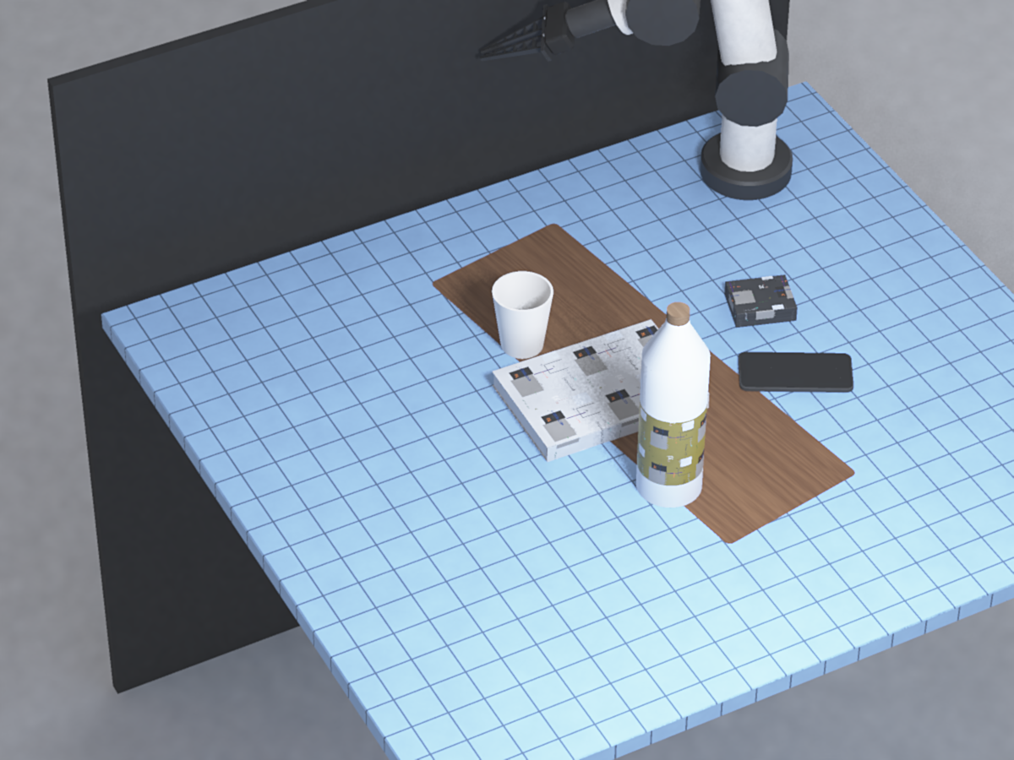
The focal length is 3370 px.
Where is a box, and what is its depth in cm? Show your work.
Position in the image: (760, 301)
Edges: (729, 304), (792, 297)
Apparent span = √((792 - 729)² + (304 - 297)²) = 63 px
Actual span ≈ 9.2 cm
Depth = focal length · actual span / apparent span = 3370 · 9.2 / 63 = 492.1 cm
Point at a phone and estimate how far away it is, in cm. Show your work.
Position in the image: (795, 371)
Edges: (738, 371), (851, 372)
Apparent span = √((851 - 738)² + (372 - 371)²) = 113 px
Actual span ≈ 15.6 cm
Depth = focal length · actual span / apparent span = 3370 · 15.6 / 113 = 465.2 cm
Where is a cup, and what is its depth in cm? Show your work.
Position in the image: (522, 312)
Edges: (510, 356), (526, 272)
Apparent span = √((526 - 510)² + (356 - 272)²) = 86 px
Actual span ≈ 11.8 cm
Depth = focal length · actual span / apparent span = 3370 · 11.8 / 86 = 462.4 cm
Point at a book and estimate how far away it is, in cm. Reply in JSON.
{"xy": [578, 392], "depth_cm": 458.9}
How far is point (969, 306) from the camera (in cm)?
476.6
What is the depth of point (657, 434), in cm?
438.1
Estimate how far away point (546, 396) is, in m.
4.58
